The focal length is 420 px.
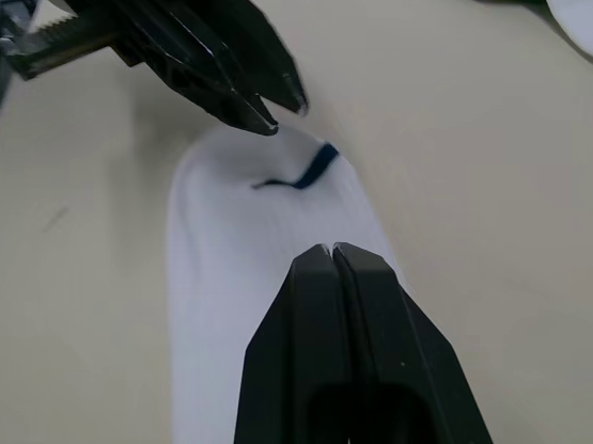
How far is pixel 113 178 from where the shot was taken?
19.1 cm

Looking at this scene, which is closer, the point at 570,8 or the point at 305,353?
the point at 305,353

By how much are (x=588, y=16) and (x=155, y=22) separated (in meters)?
0.239

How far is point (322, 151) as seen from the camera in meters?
0.186

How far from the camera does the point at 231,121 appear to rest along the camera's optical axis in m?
0.146

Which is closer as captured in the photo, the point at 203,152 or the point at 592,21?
the point at 203,152

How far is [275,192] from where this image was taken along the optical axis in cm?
17.1

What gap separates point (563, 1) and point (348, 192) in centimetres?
19.5

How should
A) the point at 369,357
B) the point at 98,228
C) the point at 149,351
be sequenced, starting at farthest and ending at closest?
the point at 98,228 > the point at 149,351 > the point at 369,357

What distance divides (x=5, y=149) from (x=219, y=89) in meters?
0.146

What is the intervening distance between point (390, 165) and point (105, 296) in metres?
0.125

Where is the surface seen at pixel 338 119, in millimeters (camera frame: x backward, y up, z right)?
(-203, 50, 20)

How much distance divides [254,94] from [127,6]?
58 mm

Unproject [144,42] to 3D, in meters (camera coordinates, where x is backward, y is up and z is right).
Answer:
(-0.147, 0.064, -0.054)

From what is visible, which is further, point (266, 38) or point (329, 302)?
point (266, 38)

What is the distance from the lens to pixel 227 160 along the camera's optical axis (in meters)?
0.181

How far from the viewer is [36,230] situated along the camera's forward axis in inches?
6.85

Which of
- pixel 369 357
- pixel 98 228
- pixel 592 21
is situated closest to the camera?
pixel 369 357

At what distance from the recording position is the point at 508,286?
141mm

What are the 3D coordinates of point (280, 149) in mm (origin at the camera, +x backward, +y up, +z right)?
(-186, 32, -7)

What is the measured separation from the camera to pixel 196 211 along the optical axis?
169 mm

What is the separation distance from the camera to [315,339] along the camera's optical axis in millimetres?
63
